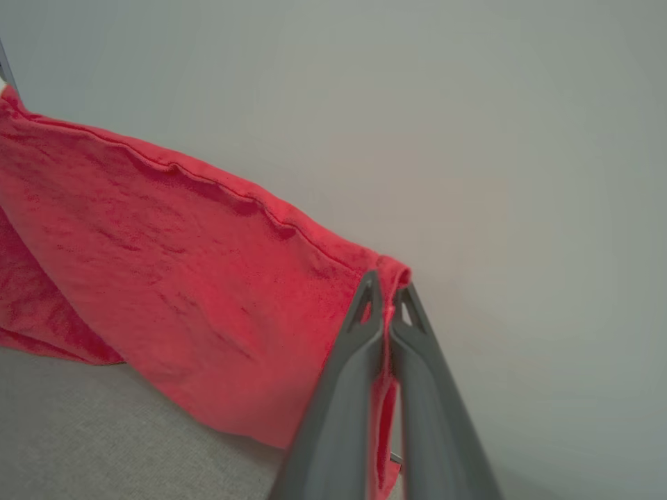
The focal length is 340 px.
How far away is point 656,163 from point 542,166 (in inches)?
2.75

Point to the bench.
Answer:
(34, 431)

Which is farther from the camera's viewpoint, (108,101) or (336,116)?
(108,101)

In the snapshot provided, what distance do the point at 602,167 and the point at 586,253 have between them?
7.2 cm

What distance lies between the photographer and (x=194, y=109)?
374mm

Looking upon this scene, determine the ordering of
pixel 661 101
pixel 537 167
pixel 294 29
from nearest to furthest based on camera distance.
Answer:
pixel 661 101 → pixel 537 167 → pixel 294 29

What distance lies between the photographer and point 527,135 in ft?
0.76

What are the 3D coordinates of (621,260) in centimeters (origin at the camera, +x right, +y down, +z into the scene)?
(22.4, 0.8, 23.9)

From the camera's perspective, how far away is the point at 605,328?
27.2cm

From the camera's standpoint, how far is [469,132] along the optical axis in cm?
25.0

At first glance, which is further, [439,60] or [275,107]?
[275,107]

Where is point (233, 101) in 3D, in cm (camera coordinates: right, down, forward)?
(-9.8, -14.6, 34.4)

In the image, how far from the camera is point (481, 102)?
9.29 inches

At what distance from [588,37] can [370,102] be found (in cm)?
15.4

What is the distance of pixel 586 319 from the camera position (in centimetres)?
27.7

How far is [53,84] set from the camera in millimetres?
474

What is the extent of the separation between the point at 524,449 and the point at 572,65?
42.6 centimetres

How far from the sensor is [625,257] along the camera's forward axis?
9.34 inches
